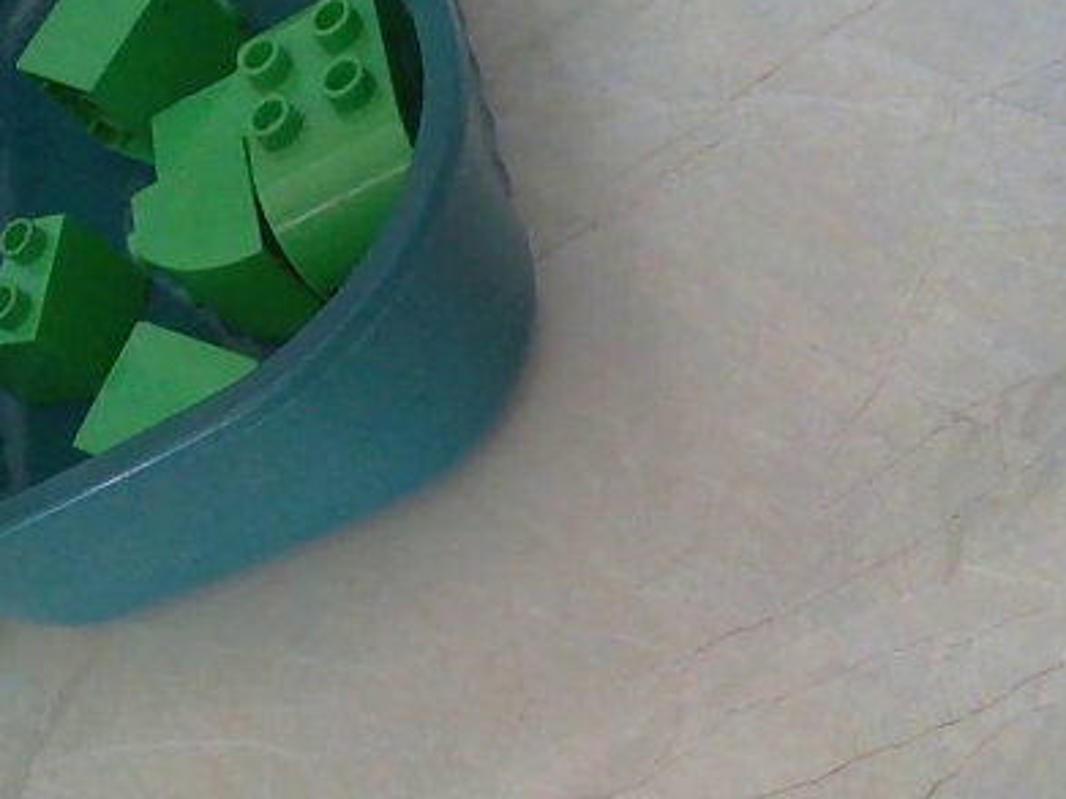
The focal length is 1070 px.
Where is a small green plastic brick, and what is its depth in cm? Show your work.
Position in the image: (66, 298)
Endpoints: (7, 387), (95, 233)
Size in pixels = √((95 - 7)² + (387 - 233)²) = 177 px
Real size ≈ 4.1 cm
Depth = focal length · real size / size in pixels = 1070 · 4.1 / 177 = 24.8 cm
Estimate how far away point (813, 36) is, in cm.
21.1
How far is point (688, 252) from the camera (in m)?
0.206
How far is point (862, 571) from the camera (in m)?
0.175
